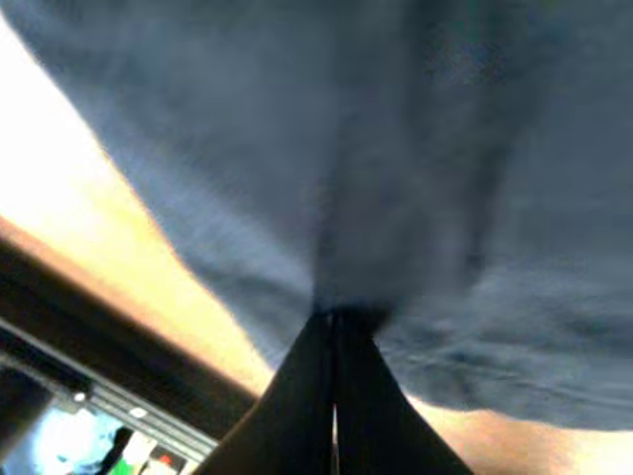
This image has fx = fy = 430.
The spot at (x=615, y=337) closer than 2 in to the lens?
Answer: no
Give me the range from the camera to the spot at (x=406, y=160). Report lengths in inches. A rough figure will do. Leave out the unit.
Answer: 3
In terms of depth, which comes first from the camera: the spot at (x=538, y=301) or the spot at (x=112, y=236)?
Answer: spot at (x=538, y=301)
